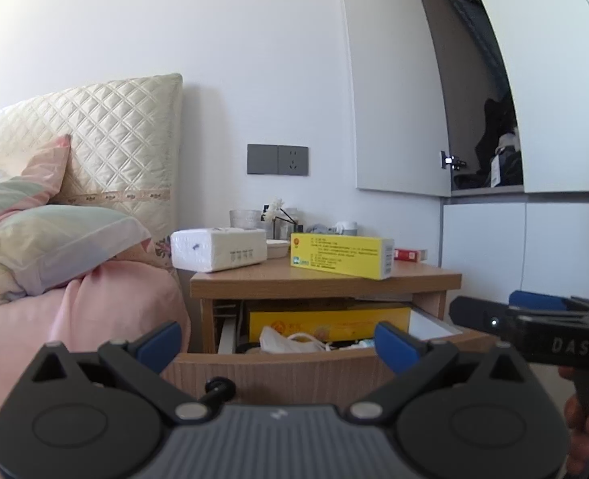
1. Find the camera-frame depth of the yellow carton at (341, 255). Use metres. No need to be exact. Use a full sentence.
The distance from the camera to the yellow carton at (341, 255) is 0.41 metres.
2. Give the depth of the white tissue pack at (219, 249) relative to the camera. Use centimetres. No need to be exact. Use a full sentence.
From the lens, the white tissue pack at (219, 249) is about 40 centimetres away.
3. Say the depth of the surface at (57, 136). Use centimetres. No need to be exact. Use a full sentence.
Measured from the camera, the surface at (57, 136) is 56 centimetres away.
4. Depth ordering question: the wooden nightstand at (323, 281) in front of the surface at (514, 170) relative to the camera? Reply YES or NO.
YES
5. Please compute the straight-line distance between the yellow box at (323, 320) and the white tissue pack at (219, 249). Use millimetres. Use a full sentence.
From the yellow box at (323, 320) to the white tissue pack at (219, 249) it is 186 millimetres.
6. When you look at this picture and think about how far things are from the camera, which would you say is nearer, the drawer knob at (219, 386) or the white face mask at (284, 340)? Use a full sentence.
Out of the drawer knob at (219, 386) and the white face mask at (284, 340), closest to the camera is the drawer knob.
